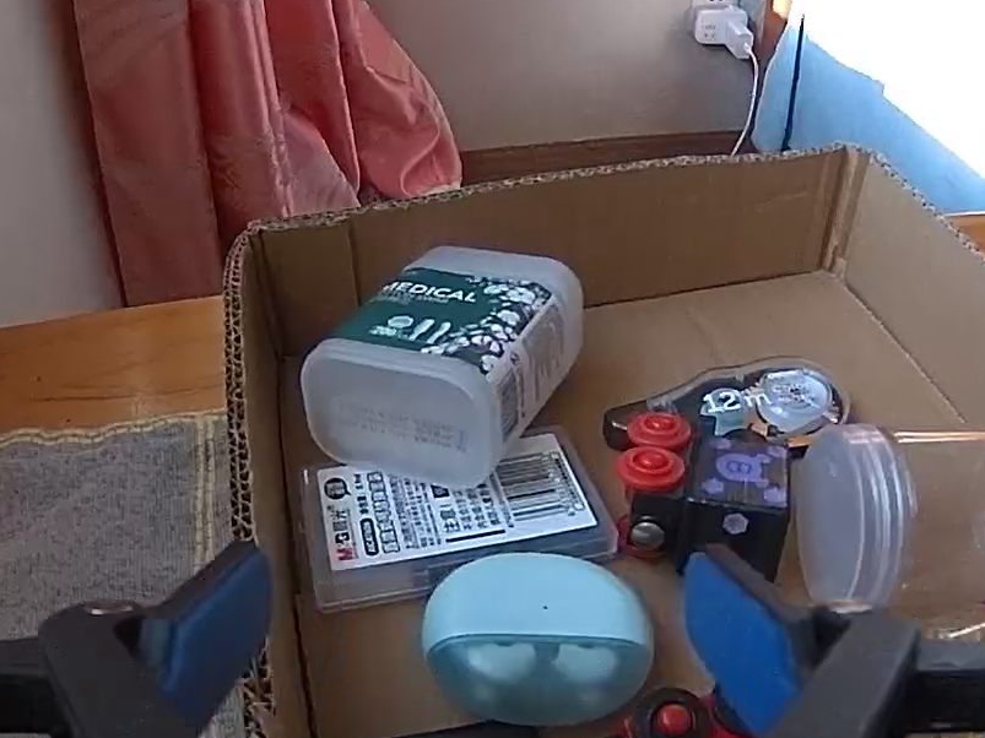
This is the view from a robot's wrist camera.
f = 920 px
[request] Assuming grippers parked at each side edge of the image and the closer one picks things up, will the left gripper pick up the cardboard box at (704, 259)?
(A) yes
(B) no
[reply] (B) no
[request] If someone blew on the cardboard box at (704, 259) from the side facing the middle of the photo, which way would it drift in the image, left or right?
(A) right
(B) left
[reply] (A) right
